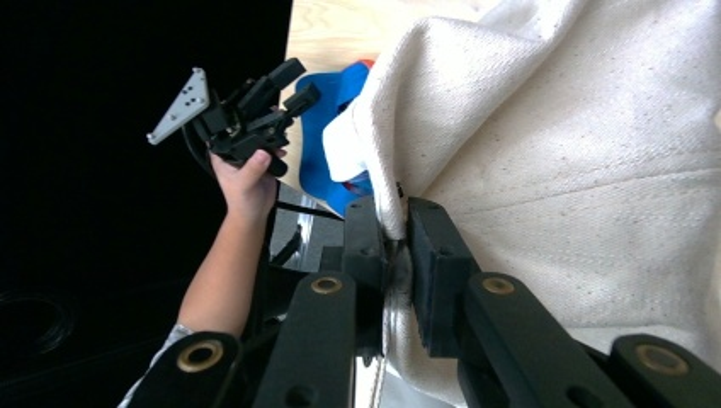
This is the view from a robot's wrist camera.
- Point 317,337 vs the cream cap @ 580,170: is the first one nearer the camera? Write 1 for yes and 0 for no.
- 1
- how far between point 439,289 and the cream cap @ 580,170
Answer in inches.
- 4.2 in
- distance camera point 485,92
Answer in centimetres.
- 12.0 cm
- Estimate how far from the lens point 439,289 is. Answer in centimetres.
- 8.0 cm
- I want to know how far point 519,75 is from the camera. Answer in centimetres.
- 12.1 cm
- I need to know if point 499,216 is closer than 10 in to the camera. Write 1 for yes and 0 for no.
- 1
